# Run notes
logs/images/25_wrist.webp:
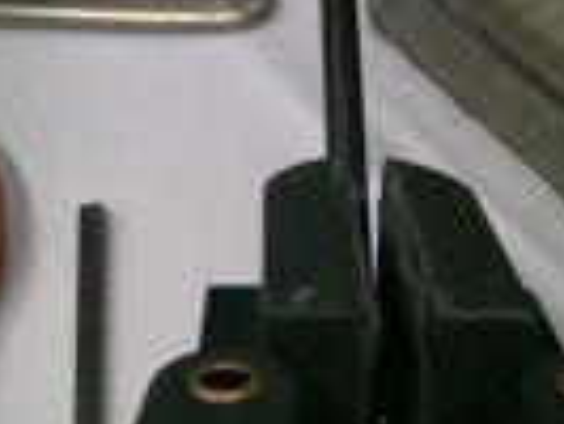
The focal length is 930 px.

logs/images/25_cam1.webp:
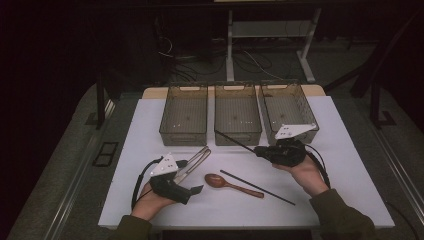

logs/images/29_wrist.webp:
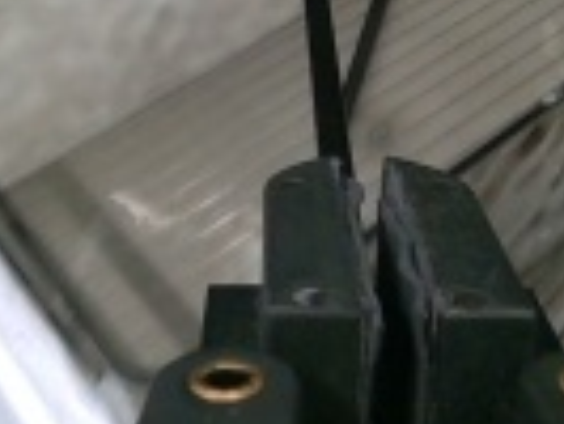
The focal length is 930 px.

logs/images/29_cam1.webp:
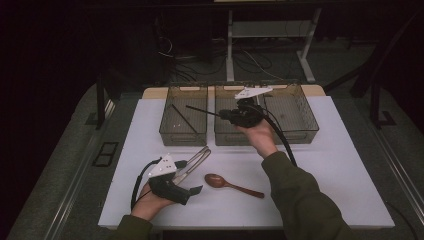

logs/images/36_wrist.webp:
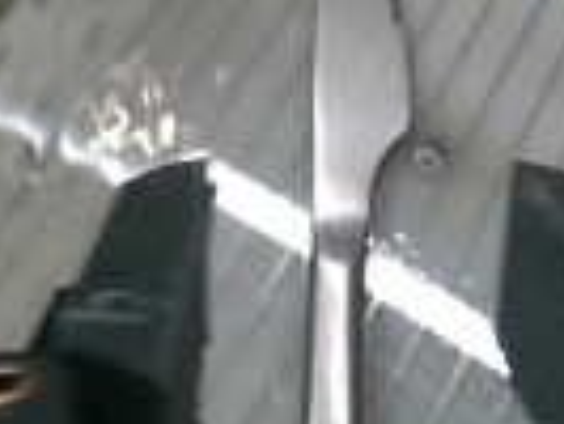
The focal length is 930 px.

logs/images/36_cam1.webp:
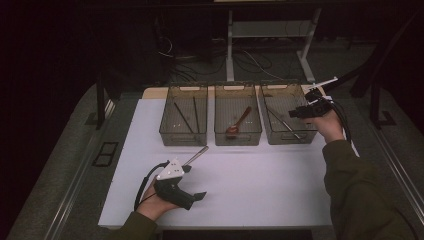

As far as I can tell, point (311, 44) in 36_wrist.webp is 211 millimeters from the camera.
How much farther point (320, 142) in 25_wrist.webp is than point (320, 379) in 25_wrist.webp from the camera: 171 millimeters.
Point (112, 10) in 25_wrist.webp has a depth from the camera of 273 millimeters.
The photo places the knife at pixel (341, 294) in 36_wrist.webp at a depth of 184 millimeters.
